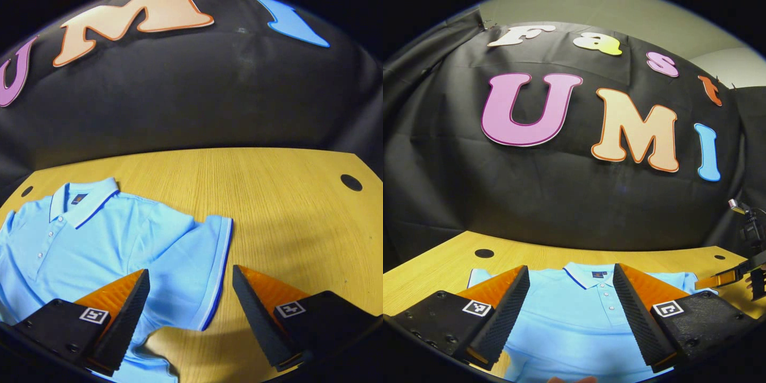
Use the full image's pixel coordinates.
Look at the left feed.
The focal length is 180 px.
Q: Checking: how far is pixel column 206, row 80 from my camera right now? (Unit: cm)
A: 26.6
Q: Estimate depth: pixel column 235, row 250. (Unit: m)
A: 0.179
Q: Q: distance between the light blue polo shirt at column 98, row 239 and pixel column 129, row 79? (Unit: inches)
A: 13.5
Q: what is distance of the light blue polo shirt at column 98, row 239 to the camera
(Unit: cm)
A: 21.2
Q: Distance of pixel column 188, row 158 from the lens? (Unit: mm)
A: 349
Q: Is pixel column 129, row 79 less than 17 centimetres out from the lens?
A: No
